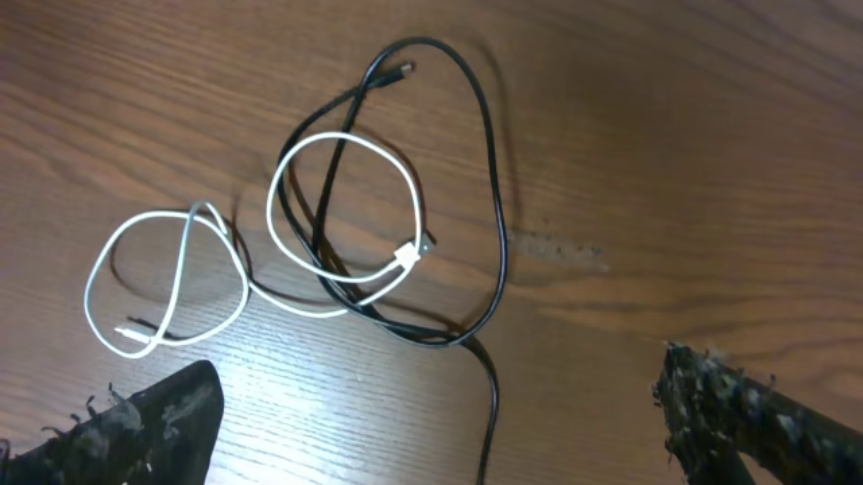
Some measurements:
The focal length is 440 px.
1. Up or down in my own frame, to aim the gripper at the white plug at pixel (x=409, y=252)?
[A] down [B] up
A
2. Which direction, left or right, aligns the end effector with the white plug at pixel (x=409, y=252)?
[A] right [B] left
B
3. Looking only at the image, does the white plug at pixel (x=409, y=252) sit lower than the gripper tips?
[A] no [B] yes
A
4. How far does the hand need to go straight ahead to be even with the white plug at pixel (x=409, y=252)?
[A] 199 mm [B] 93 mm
A
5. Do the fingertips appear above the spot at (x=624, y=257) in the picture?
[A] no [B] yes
A
